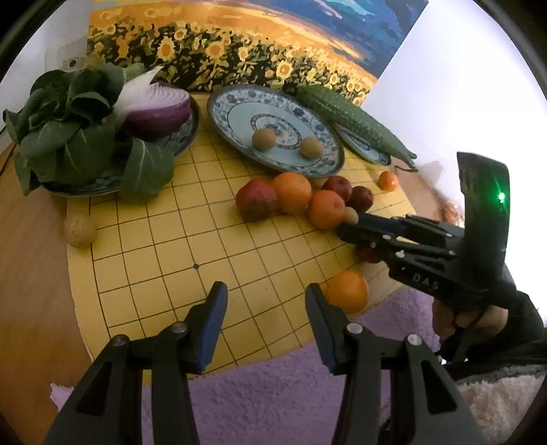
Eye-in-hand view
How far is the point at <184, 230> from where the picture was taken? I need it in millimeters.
The estimated depth of the point at <184, 230> from the camera is 140 mm.
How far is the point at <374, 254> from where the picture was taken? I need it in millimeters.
The estimated depth of the point at <374, 254> from the camera is 166 mm.
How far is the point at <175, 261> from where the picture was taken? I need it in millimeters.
The estimated depth of the point at <175, 261> from the camera is 129 mm.
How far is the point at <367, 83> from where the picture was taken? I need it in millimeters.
The estimated depth of the point at <367, 83> from the camera is 304 mm.
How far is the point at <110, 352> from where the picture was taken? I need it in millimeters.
The estimated depth of the point at <110, 352> from the camera is 53 mm.
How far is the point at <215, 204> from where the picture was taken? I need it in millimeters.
The estimated depth of the point at <215, 204> from the camera is 159 mm.
